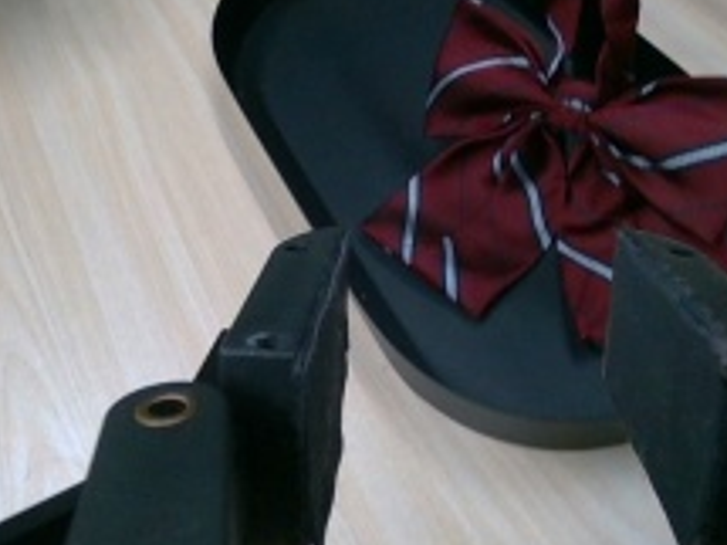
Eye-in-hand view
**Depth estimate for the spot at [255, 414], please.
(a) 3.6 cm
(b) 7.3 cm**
(b)

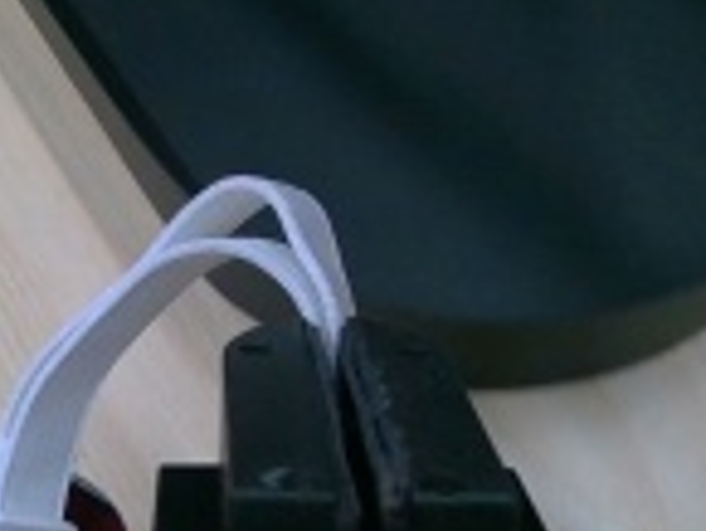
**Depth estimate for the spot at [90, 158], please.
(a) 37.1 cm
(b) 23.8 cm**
(b)

